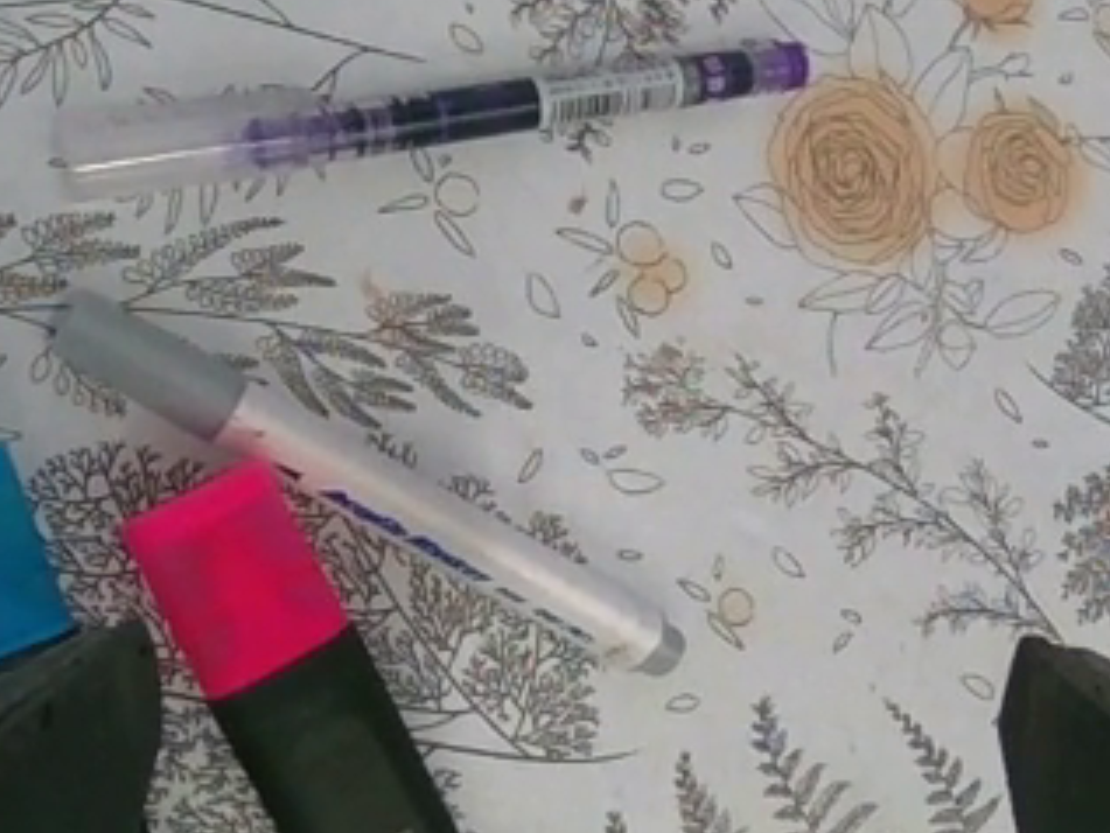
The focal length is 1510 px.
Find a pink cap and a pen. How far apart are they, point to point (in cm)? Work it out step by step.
Pink cap: pixel (236, 579), depth ≈ 24.3 cm
Pen: pixel (257, 134), depth ≈ 25.4 cm
Gap in the image plane ≈ 7.4 cm
Depth gap = 25.4 - 24.3 = 1.1 cm
Distance = √(gap in the image plane² + depth gap²) = √(7.4² + 1.1²) = 7.5 cm
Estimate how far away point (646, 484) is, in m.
0.288
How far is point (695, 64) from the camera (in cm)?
28.5
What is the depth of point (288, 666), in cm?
24.5
